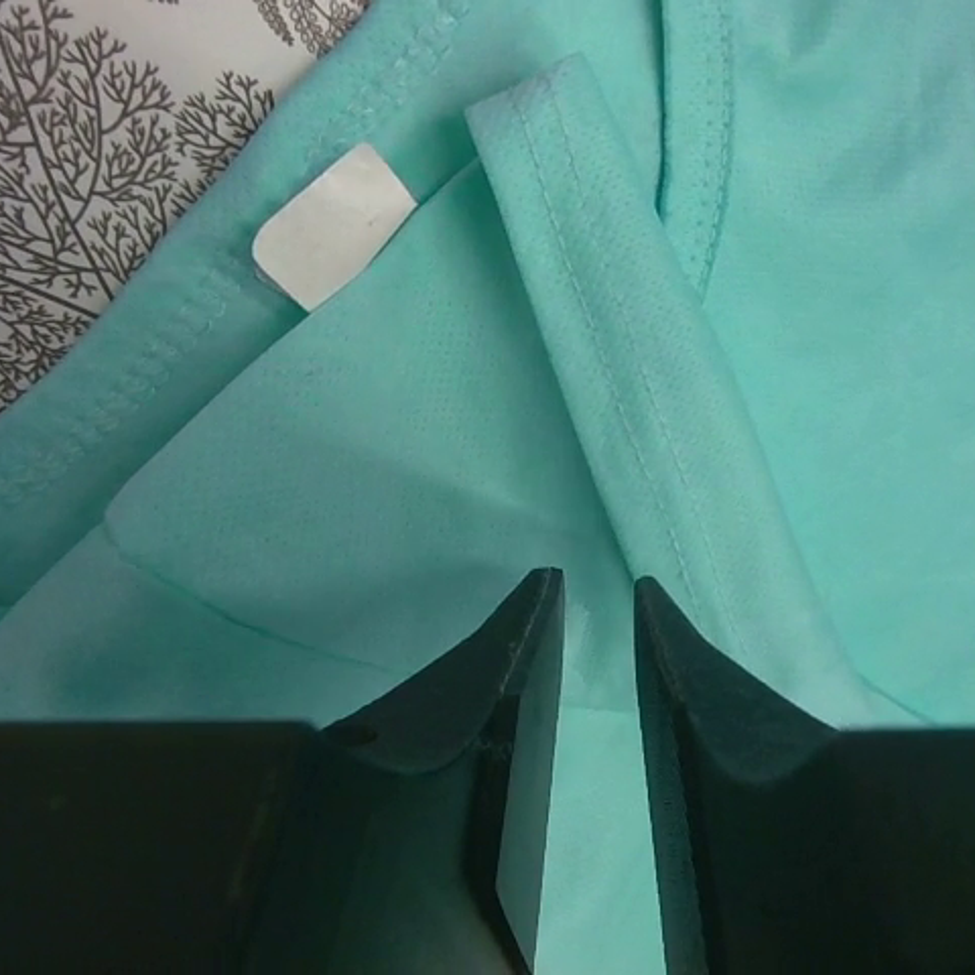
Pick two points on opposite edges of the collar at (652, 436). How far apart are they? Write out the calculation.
Real span ≈ 3.1 cm
Endpoints: (590, 468), (737, 393)
Apparent span = √((737 - 590)² + (468 - 393)²) = 165 px
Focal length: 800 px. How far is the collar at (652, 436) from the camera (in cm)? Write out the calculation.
Depth = focal length · real span / apparent span = 800 · 3.1 / 165 = 15.0 cm
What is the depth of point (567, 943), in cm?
21.2
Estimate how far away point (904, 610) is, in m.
0.223
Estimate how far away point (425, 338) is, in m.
0.141
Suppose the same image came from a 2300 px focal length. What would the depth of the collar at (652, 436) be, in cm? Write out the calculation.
Depth = focal length · real span / apparent span = 2300 · 3.1 / 165 = 43.2 cm
